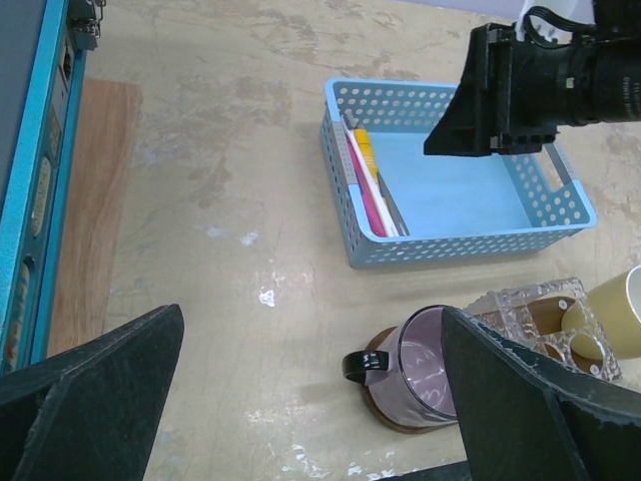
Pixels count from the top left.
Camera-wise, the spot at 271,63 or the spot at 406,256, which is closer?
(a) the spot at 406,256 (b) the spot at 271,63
a
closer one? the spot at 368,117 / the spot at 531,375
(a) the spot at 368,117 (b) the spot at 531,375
b
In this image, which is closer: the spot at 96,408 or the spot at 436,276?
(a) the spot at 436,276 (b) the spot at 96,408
b
